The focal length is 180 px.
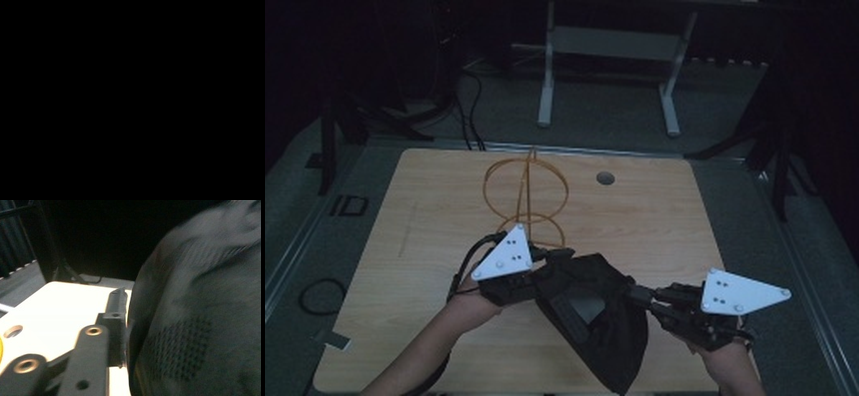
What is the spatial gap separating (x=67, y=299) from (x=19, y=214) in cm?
90.3

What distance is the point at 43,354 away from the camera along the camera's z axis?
381 millimetres

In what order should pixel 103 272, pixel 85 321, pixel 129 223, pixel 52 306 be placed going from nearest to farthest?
pixel 85 321 < pixel 52 306 < pixel 129 223 < pixel 103 272

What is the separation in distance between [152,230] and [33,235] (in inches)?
35.19

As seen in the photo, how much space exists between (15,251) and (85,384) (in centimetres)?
252.5

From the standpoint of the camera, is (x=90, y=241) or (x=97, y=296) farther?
(x=90, y=241)

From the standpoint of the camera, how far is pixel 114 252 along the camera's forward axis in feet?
4.16

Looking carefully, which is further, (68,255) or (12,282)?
(12,282)

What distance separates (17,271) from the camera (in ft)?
7.45

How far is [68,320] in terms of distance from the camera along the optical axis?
1.543ft

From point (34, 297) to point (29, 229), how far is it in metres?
0.94

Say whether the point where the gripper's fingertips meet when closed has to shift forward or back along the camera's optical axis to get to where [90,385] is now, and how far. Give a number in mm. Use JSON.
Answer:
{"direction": "back", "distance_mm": 63}

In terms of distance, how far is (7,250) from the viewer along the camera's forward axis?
2005 millimetres

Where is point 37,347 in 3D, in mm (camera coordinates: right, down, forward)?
(-213, 113, 399)

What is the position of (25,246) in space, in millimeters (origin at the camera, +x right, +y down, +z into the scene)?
(-1325, -645, 2191)

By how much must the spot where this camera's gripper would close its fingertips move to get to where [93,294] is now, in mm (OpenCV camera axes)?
(-126, -17, 452)

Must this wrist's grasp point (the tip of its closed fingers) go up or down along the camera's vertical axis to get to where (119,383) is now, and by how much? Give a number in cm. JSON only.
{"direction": "down", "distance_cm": 14.4}

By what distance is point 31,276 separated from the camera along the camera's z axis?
2.14 meters

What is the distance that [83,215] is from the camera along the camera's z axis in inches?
46.87

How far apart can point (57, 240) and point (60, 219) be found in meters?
0.15

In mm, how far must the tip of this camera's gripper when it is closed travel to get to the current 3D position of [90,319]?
373

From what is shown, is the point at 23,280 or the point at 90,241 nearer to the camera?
the point at 90,241

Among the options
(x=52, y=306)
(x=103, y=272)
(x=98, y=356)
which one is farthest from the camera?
(x=103, y=272)

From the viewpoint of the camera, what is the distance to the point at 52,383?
6.4 centimetres

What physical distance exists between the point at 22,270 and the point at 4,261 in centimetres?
29.3

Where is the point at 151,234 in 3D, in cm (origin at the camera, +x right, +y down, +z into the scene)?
(13.0, -38.2, 107.2)

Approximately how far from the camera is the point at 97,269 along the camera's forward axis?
4.745 feet
